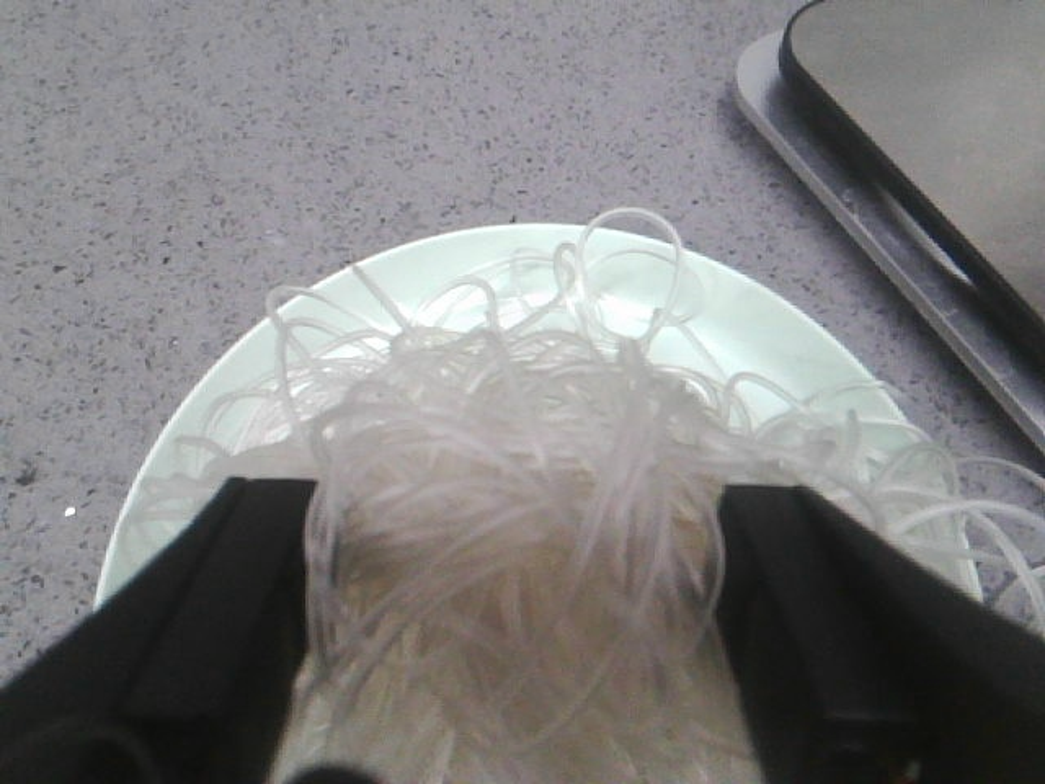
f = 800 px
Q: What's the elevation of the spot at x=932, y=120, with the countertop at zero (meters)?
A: approximately 0.036 meters
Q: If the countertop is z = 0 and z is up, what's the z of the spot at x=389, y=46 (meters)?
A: approximately 0.000 meters
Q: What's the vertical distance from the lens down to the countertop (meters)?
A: approximately 0.189 meters
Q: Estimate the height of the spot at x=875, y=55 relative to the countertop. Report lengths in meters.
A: approximately 0.037 meters
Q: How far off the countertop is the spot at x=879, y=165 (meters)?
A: approximately 0.034 meters
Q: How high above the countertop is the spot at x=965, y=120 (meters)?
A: approximately 0.036 meters
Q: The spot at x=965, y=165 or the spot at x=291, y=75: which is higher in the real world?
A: the spot at x=965, y=165
